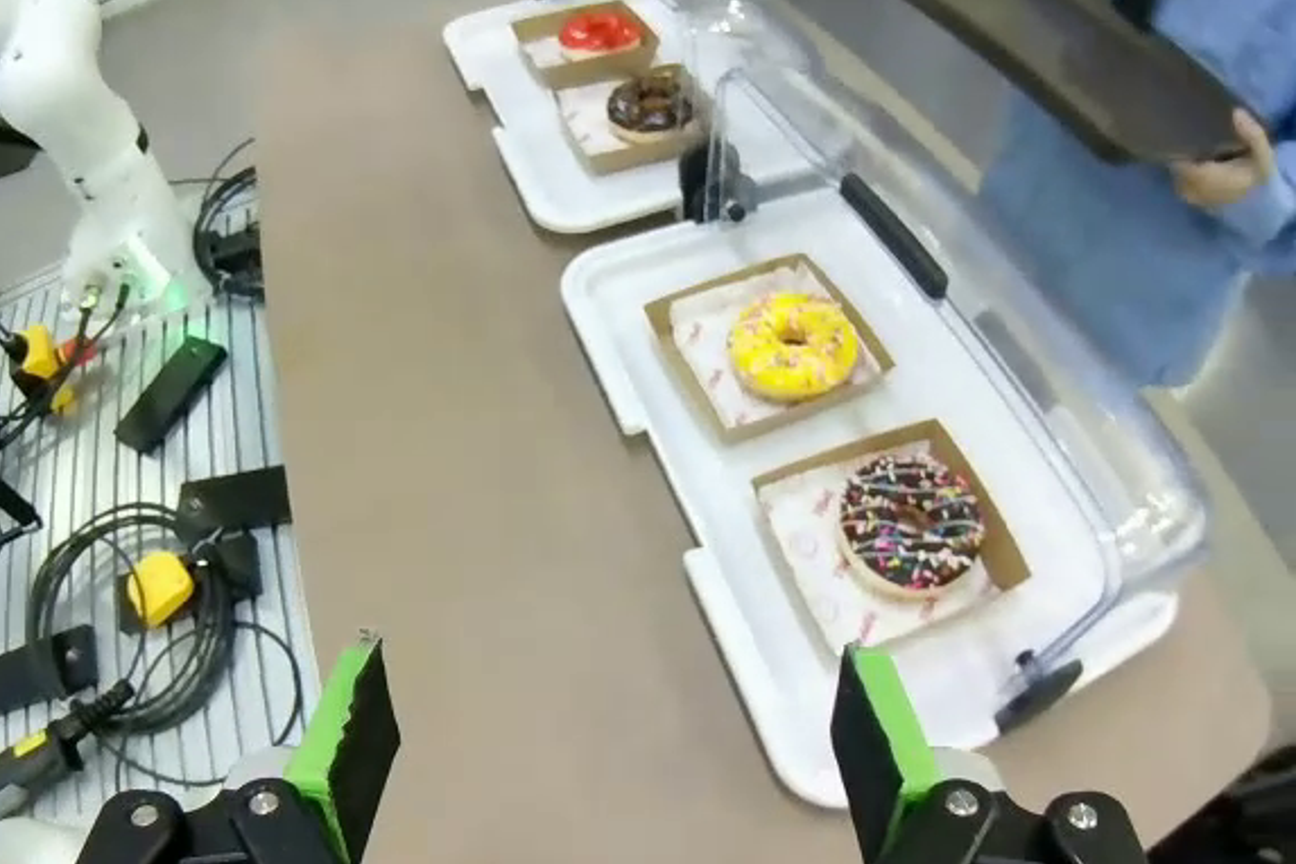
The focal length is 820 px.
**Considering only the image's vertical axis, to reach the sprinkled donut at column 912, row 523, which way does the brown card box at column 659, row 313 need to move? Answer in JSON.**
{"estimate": "down"}

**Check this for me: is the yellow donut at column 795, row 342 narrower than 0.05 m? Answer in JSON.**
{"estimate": false}

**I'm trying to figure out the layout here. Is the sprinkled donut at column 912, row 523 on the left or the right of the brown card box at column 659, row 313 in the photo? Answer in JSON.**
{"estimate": "right"}

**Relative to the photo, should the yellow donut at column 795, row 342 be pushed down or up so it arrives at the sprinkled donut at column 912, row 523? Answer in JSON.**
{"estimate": "down"}

